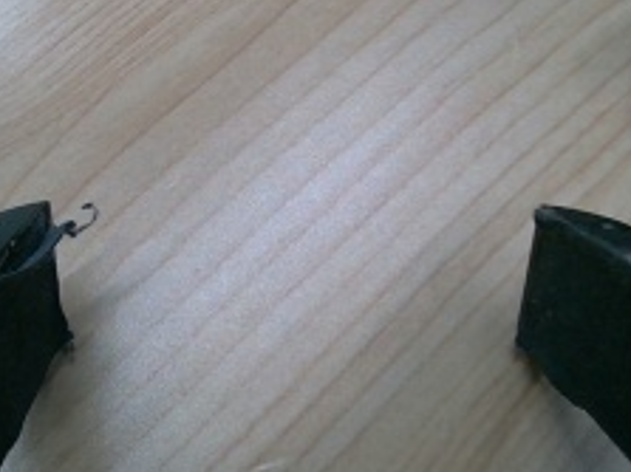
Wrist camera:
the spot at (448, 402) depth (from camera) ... 10.2cm
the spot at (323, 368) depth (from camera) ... 10.1cm
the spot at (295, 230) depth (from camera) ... 11.2cm
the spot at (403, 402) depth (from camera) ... 10.1cm
